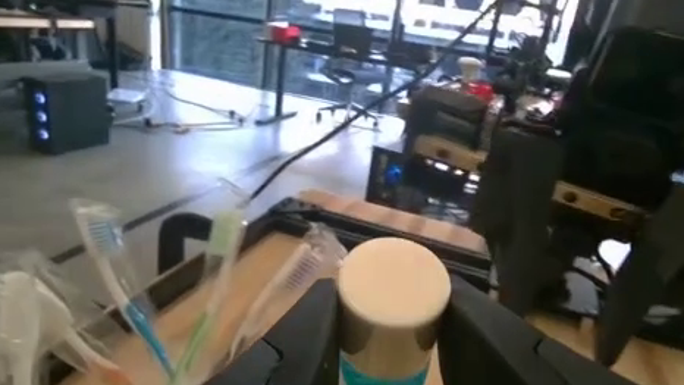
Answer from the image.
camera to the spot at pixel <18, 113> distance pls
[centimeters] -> Close to 359.0 cm.
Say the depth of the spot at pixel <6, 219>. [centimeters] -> Approximately 230.2 cm.
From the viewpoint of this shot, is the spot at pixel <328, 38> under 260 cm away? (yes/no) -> no
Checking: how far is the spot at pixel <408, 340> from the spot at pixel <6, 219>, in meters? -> roughly 2.762 m
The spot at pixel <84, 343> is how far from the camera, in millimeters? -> Somewhere near 249 mm.
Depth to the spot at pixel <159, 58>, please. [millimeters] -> Roughly 5080 mm.
